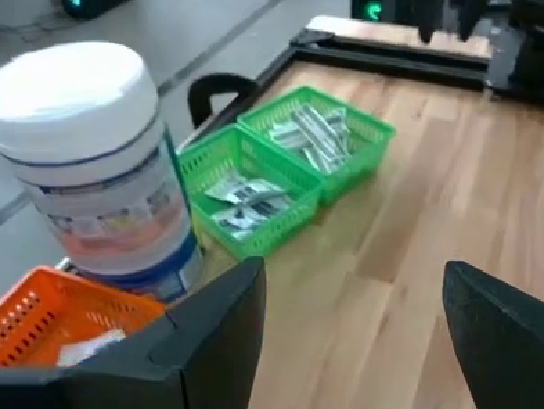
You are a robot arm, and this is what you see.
depth reading for point (10, 51): 3028 mm
depth reading for point (493, 96): 604 mm
depth reading for point (424, 78): 657 mm
depth reading for point (343, 388): 344 mm
depth reading for point (206, 49): 2823 mm
depth reading for point (227, 3): 3363 mm
point (208, 293) distance from lens: 85 mm
